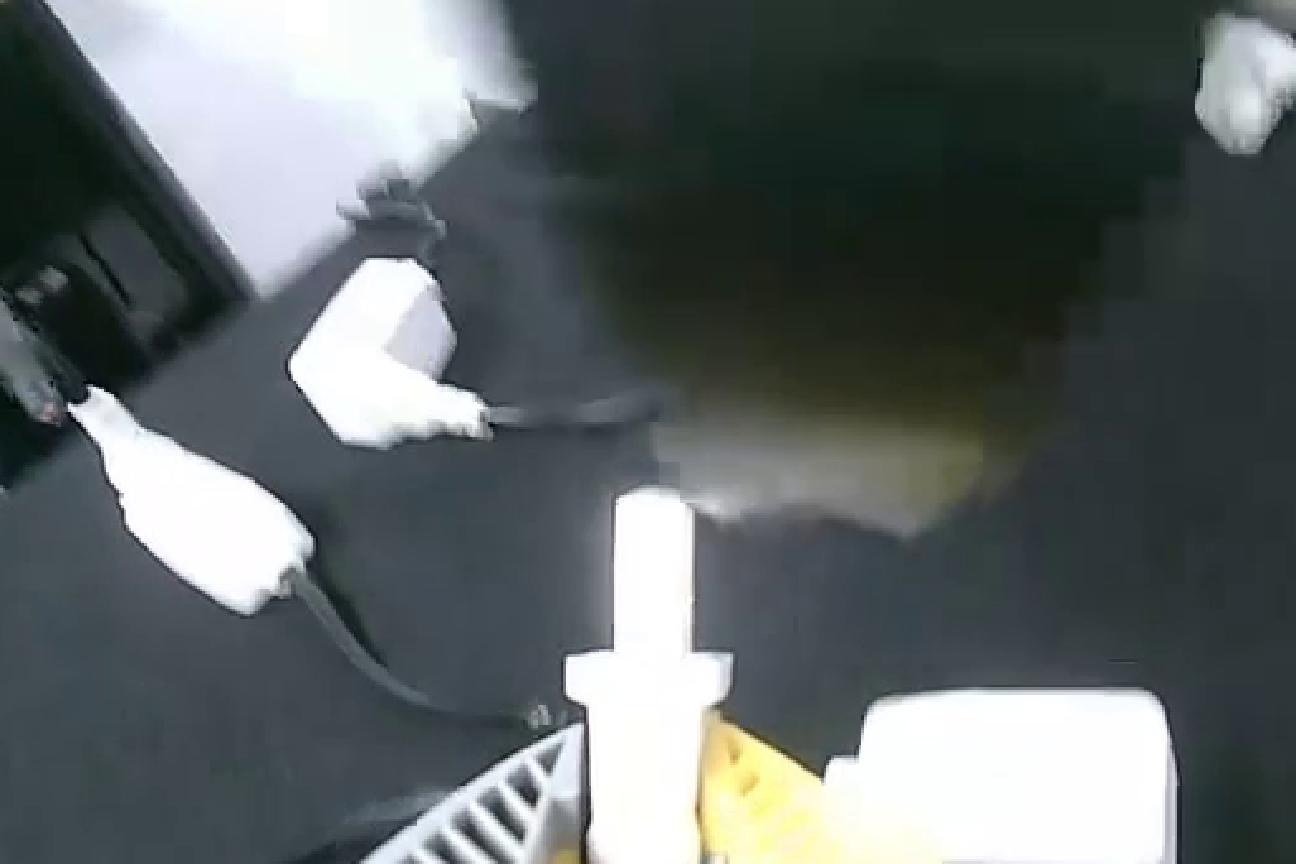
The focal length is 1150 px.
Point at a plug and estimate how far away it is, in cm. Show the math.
Position in the image: (198, 514)
Edge pixels: (147, 546), (206, 457)
Size in the image = √((206 − 147)² + (546 − 457)²) = 107 px
Physical size ≈ 2.8 cm
Distance from the camera = focal length × physical size / size in the image = 1150 × 2.8 / 107 = 30.1 cm
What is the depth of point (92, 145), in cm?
127.3
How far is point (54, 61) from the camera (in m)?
1.21
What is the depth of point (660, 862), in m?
0.11
